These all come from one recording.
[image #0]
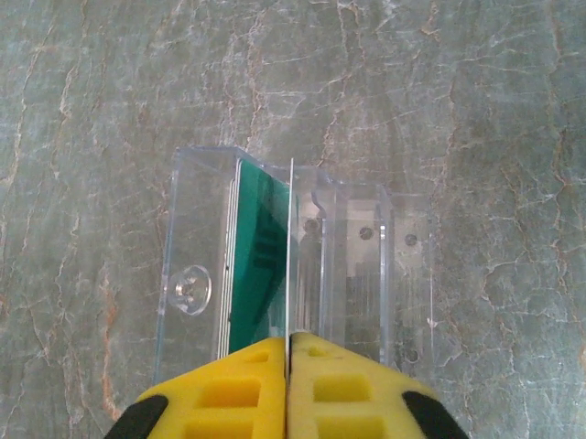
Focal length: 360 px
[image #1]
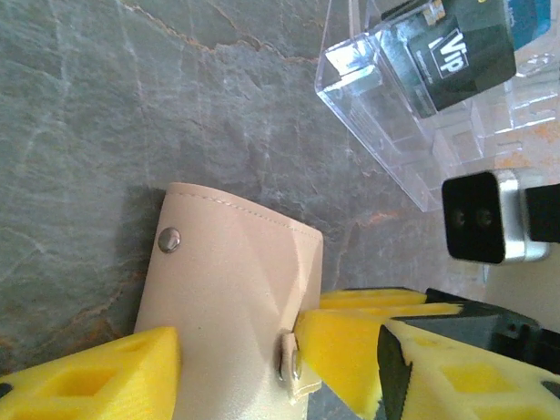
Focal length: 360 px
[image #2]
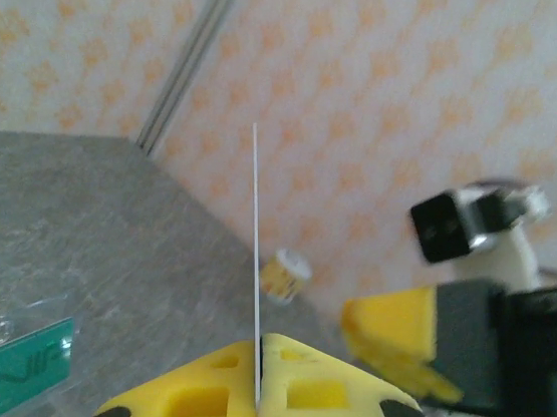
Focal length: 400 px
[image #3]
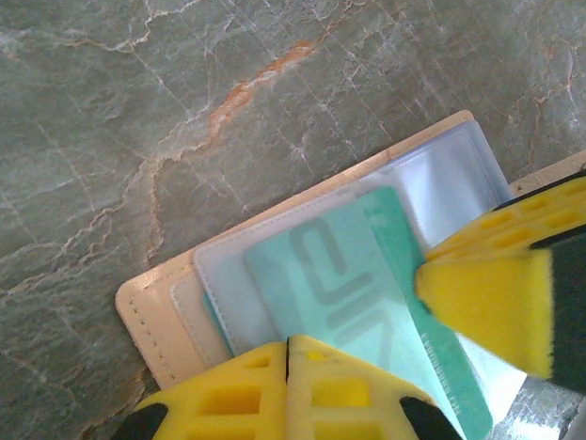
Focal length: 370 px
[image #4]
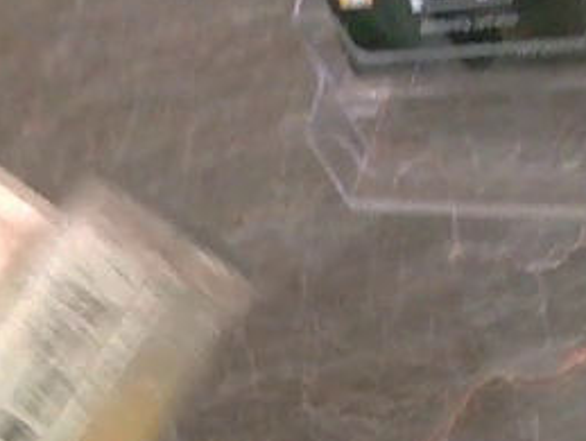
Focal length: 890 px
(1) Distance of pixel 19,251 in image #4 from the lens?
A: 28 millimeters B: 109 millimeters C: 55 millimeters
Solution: B
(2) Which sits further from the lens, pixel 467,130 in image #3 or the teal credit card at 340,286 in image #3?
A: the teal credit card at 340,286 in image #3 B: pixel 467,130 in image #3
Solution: B
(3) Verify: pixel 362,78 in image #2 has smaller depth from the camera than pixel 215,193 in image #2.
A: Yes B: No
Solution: A
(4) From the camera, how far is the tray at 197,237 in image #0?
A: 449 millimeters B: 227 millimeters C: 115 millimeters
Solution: B
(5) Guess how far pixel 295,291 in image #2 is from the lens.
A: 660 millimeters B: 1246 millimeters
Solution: A
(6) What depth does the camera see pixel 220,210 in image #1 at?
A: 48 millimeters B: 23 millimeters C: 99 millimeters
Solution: C
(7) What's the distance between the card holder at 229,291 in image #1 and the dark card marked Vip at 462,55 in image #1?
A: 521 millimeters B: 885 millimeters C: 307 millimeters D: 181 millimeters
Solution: D
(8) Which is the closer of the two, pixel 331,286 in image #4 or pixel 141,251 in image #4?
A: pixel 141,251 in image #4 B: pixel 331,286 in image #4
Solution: A
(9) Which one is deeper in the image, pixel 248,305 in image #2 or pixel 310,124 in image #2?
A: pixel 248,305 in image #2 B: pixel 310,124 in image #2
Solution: B
